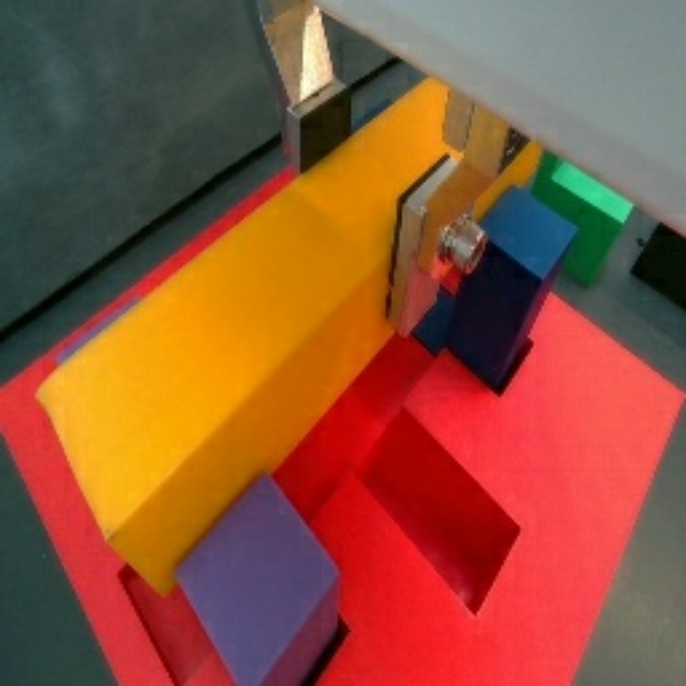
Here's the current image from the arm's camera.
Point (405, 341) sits 22.0 cm from the camera.
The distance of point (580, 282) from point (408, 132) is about 21.9 cm.
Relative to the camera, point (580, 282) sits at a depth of 30.1 cm.
